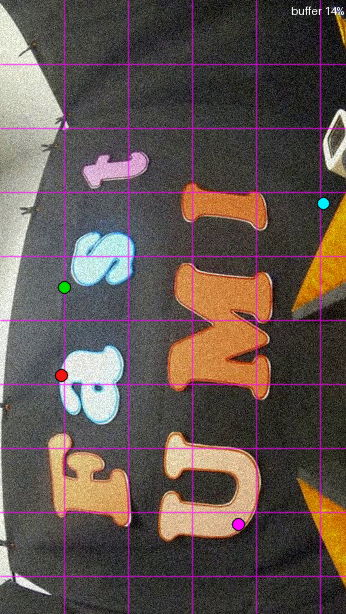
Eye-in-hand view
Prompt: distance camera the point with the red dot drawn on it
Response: Its depth is about 88 cm.

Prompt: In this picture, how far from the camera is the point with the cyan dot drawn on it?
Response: The depth is 80 cm.

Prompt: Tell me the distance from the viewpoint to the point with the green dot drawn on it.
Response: 95 cm from the camera.

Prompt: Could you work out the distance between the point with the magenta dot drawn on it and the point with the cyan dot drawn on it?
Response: The distance is about 99 cm.

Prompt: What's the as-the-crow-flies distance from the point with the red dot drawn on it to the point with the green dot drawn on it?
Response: That's roughly 29 cm.

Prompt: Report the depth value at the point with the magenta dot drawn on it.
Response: The camera is 64 cm from the point with the magenta dot drawn on it.

